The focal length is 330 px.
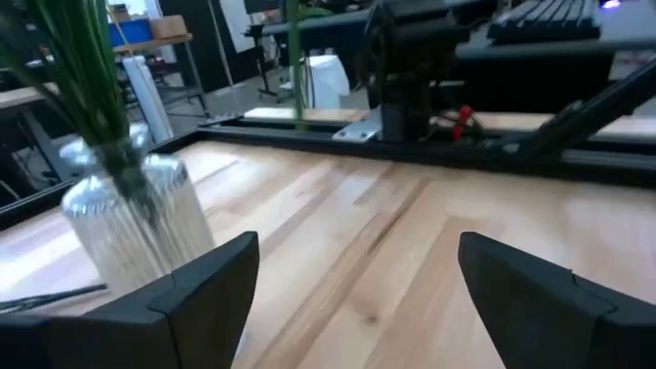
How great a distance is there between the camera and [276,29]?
32.96 inches

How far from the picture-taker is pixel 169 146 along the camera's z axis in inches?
21.05

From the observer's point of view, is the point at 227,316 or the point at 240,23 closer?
the point at 227,316

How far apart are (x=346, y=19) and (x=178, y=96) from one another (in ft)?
11.631

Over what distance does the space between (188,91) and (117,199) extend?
13.926ft

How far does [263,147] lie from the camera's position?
1.609 ft

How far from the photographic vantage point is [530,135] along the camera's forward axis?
11.85 inches

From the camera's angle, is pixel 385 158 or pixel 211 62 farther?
pixel 211 62

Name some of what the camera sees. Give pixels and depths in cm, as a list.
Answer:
- ribbed vase (134, 214): 13.8 cm

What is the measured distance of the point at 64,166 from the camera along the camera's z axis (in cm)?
206.9

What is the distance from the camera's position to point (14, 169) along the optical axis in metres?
2.046

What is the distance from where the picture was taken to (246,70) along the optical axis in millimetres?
5030

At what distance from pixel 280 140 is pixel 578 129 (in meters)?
0.345

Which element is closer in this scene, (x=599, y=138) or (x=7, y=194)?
(x=599, y=138)

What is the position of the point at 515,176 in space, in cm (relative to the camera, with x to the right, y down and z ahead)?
(17.5, -1.0, 31.3)

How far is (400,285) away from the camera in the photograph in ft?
0.712

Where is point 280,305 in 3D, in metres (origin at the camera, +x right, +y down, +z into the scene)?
(-0.033, 0.078, 0.217)

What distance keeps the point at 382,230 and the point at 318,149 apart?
0.632 feet
